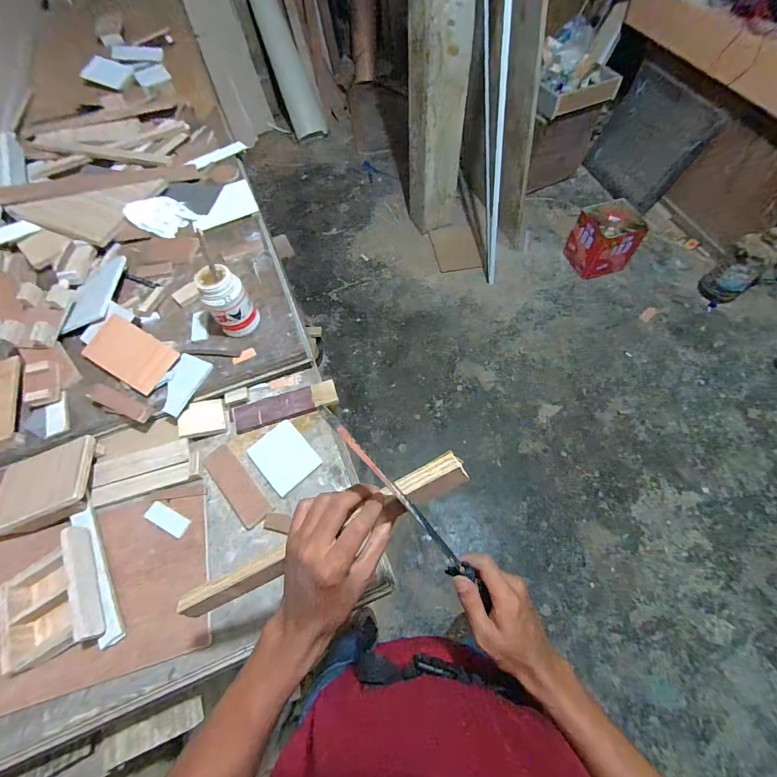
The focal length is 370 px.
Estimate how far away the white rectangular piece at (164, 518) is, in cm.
62.5
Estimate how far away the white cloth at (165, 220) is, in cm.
92.0
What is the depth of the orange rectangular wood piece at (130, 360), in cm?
72.5
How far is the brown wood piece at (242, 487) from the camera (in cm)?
65.7
